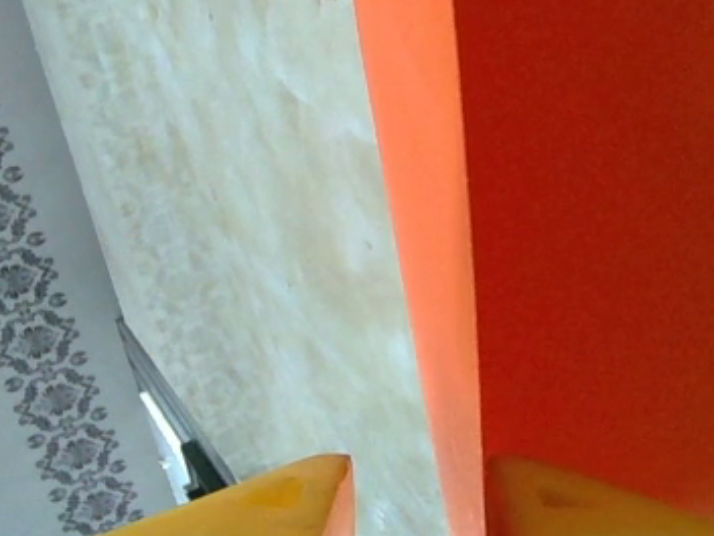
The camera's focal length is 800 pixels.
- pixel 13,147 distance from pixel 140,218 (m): 0.275
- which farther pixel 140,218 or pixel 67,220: pixel 67,220
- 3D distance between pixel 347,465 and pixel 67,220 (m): 0.657
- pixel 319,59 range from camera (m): 0.172
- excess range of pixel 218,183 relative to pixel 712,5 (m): 0.205
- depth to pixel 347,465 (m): 0.089
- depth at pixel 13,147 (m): 0.660
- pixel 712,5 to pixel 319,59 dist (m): 0.107
